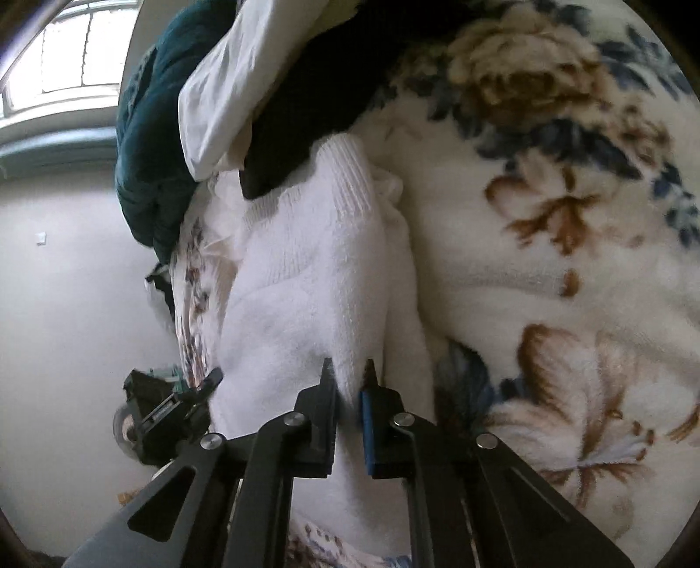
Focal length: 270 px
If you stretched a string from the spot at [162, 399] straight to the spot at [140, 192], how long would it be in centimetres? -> 50.6 centimetres
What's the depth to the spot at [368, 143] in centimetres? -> 16.4 centimetres
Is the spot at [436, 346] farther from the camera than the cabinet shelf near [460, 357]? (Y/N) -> I can't see the cabinet shelf here.
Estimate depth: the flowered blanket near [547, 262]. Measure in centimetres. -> 10.2 centimetres
